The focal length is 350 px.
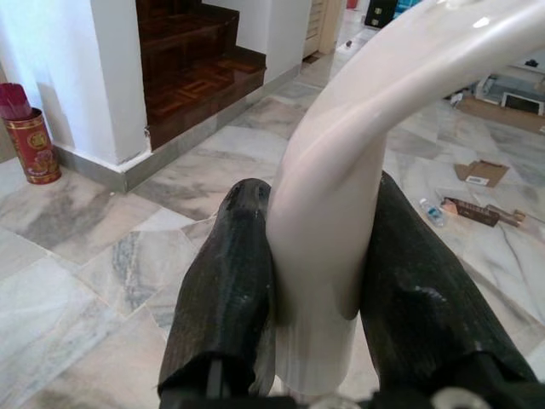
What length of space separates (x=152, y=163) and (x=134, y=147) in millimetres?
94

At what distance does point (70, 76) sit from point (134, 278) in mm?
595

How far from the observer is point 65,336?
0.77 metres

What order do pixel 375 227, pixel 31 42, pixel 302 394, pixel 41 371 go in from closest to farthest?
pixel 375 227, pixel 302 394, pixel 41 371, pixel 31 42

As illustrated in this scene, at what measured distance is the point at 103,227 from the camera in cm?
100.9

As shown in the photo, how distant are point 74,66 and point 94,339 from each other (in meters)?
0.71

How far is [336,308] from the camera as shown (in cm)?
7.2

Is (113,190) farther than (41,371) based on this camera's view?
Yes

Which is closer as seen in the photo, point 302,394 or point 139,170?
point 302,394

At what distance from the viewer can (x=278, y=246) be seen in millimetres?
64

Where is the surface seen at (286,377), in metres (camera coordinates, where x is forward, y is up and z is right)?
(0.092, -0.048, 0.004)

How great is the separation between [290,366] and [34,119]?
1.19 m

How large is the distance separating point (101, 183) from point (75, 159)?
0.397ft

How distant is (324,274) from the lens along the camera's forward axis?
6.4 cm

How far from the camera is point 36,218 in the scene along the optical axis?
99.6cm

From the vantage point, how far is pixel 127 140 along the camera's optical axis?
42.40 inches

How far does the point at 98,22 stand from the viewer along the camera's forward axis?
83.9 centimetres

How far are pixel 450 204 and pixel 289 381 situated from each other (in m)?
1.38

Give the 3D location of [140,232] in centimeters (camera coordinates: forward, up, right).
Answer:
(101.2, -9.8, -39.3)

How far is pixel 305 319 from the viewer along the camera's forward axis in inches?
2.90

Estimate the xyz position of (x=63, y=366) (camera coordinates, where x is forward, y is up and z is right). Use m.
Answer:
(0.721, -0.355, -0.445)

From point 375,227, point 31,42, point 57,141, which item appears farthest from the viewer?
point 57,141
